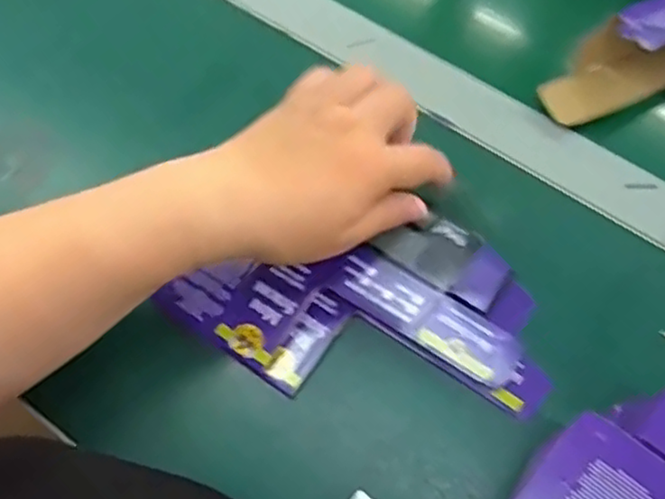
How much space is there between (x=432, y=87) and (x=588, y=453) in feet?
0.853

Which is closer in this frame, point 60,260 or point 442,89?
point 60,260

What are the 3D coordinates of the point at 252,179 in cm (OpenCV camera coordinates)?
(-3.9, -3.4, 33.7)

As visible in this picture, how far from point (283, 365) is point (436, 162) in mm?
146

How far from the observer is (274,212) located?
33.9 centimetres

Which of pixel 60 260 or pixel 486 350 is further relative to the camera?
pixel 486 350

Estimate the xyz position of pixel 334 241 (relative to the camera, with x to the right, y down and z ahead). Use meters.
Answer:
(0.001, -0.004, 0.360)

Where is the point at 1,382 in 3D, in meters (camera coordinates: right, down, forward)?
(-0.170, 0.069, 0.359)

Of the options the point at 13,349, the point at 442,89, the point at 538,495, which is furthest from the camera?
the point at 442,89

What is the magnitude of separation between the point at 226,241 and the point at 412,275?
0.115 meters

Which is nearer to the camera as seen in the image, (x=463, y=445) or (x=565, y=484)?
(x=565, y=484)

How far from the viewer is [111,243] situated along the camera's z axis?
1.088 feet

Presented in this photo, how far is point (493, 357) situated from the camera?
0.385 meters

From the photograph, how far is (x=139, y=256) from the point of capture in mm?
338

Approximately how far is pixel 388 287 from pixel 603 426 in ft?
0.452

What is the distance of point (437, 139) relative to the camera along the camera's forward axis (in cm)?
44.7

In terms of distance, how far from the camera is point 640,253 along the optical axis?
16.24 inches

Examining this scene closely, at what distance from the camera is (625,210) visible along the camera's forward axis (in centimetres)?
41.7

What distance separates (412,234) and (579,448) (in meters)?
0.151

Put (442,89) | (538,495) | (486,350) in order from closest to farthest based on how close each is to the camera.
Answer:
(538,495), (486,350), (442,89)

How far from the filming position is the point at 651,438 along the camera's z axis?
0.315 metres

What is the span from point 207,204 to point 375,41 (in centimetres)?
21.7

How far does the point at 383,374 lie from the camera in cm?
39.9
